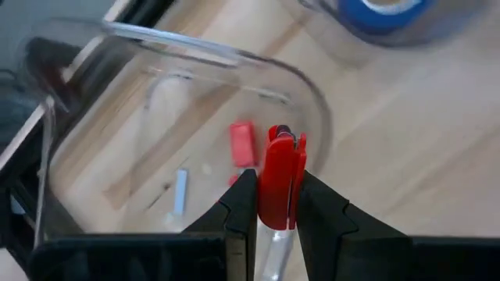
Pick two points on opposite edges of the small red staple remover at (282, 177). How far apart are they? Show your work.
Actual size ~ 1.6 cm
Edge pixels: (260, 174), (301, 181)
Apparent size = sqrt((301 - 260)**2 + (181 - 174)**2) = 42 px
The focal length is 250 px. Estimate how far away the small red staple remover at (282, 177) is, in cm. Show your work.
Distance = focal length * actual size / apparent size = 250 * 1.6 / 42 = 9.5 cm
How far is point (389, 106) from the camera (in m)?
0.193
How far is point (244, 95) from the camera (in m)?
0.217
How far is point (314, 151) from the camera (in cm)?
21.0
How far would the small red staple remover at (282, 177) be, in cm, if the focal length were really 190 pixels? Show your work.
Distance = focal length * actual size / apparent size = 190 * 1.6 / 42 = 7.2 cm
